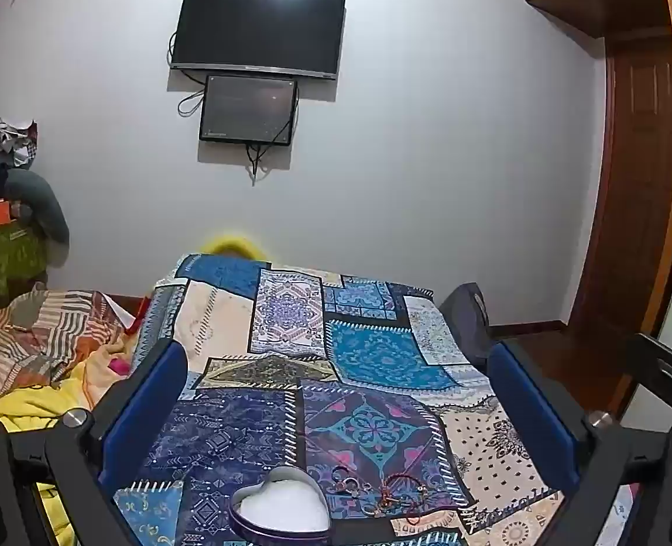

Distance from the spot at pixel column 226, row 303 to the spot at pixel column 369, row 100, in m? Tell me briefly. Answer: Looks like 1.156 m.
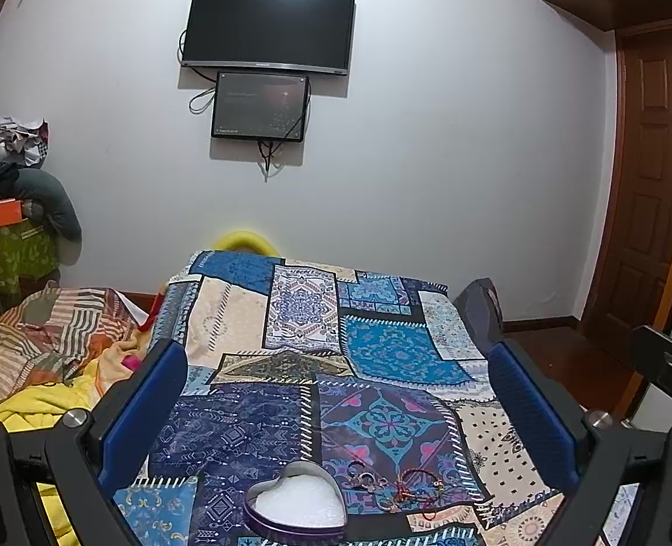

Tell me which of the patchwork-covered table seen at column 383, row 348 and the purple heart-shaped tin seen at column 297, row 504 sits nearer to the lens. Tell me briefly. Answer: The purple heart-shaped tin is closer.
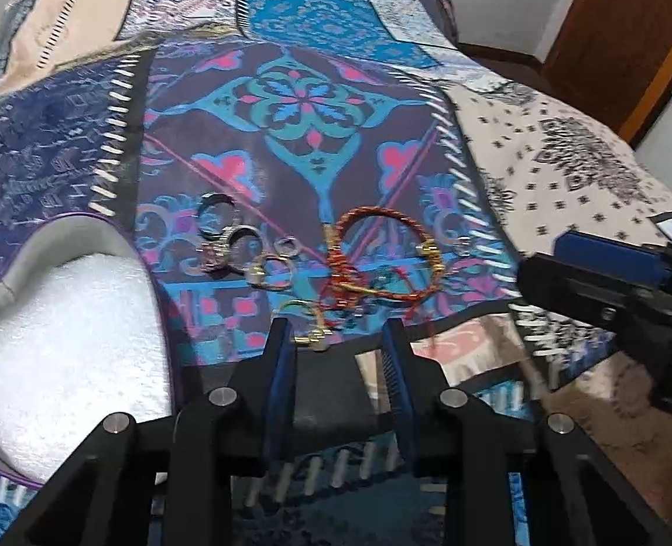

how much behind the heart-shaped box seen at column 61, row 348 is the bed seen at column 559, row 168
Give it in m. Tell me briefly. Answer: Roughly 0.112 m.
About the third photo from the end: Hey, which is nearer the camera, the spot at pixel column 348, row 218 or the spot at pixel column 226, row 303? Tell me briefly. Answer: The spot at pixel column 226, row 303 is closer.
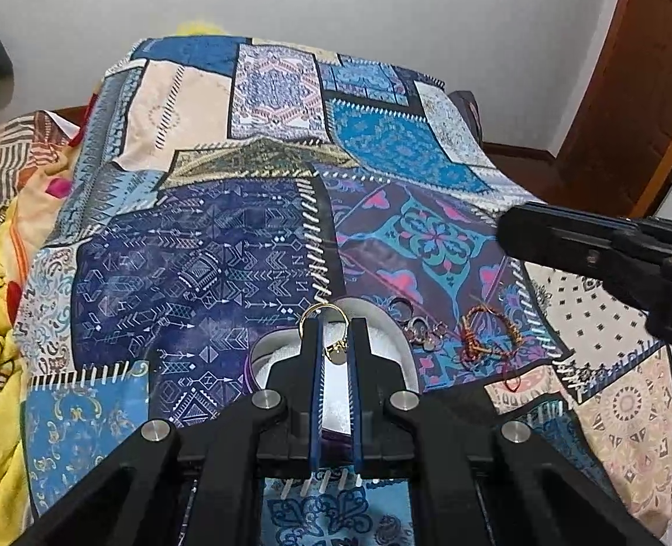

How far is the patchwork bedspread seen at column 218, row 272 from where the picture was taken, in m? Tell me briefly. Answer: 0.250 m.
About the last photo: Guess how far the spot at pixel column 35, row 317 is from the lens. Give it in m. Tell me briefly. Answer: I'd estimate 0.226 m.
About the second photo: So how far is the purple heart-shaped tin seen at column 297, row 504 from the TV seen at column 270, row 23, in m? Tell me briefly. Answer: It comes to 1.596 m.
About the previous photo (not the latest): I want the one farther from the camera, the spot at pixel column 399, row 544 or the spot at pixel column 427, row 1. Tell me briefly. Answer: The spot at pixel column 427, row 1, it's more distant.
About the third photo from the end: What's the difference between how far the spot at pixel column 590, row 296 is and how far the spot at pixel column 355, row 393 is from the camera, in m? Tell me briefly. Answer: Something like 1.411 m.
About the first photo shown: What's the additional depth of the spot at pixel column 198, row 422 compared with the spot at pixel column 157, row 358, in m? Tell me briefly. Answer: Something like 0.313 m.
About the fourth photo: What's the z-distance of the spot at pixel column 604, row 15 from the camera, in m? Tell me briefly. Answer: The camera is 1.224 m from the spot at pixel column 604, row 15.
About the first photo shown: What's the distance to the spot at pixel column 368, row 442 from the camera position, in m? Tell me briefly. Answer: The spot at pixel column 368, row 442 sits about 0.430 m away.
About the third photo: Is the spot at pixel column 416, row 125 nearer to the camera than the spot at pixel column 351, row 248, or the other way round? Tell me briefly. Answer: The spot at pixel column 351, row 248 sits closer.
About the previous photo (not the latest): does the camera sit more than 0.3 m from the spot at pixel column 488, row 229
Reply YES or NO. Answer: NO
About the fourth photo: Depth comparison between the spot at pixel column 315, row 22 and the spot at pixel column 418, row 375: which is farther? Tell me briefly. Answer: The spot at pixel column 315, row 22 is deeper.
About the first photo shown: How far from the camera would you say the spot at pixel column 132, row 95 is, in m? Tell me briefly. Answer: Close to 1.287 m.
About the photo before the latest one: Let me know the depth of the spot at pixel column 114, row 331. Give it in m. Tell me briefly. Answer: 0.098 m, roughly.
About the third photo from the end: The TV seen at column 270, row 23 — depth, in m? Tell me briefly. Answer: 1.236 m, roughly.
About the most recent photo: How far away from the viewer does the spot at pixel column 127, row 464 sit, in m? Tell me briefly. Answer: The spot at pixel column 127, row 464 sits about 0.056 m away.
